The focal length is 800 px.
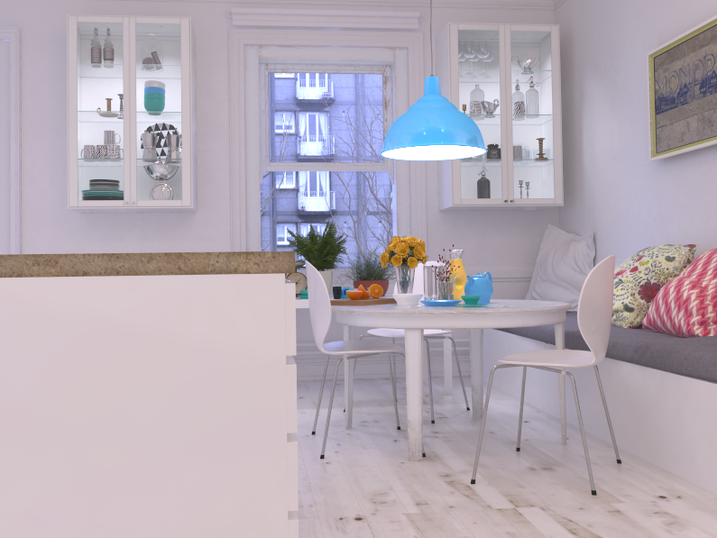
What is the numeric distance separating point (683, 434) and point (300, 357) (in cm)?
329

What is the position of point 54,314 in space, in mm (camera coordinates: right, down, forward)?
(-595, 90, 1559)

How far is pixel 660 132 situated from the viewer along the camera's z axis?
14.7ft

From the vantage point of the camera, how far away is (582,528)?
2.48m

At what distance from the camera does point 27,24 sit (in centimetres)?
564

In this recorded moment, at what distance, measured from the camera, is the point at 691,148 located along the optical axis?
4.17m

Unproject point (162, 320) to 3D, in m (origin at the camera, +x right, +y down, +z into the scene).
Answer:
(-0.39, 0.10, 1.59)

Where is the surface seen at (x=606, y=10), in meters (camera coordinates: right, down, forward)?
(1.64, -1.71, 5.26)

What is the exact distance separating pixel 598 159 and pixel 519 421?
2.57 metres

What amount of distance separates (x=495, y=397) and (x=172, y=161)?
8.61ft

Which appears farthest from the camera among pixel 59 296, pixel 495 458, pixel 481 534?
pixel 495 458

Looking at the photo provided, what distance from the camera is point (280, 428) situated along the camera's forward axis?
1616mm

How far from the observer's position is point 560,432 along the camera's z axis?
3913mm

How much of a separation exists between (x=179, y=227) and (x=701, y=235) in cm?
346

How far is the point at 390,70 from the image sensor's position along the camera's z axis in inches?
241

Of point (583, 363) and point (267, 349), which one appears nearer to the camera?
point (267, 349)

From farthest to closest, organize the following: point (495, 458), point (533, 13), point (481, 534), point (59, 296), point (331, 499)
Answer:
point (533, 13) > point (495, 458) > point (331, 499) > point (481, 534) > point (59, 296)

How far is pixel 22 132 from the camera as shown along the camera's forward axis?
563cm

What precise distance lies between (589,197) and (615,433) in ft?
7.86

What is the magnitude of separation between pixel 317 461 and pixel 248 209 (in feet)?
9.41

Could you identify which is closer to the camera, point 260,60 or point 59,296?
point 59,296

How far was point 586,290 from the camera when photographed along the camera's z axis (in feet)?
9.53

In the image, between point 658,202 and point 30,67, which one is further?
point 30,67
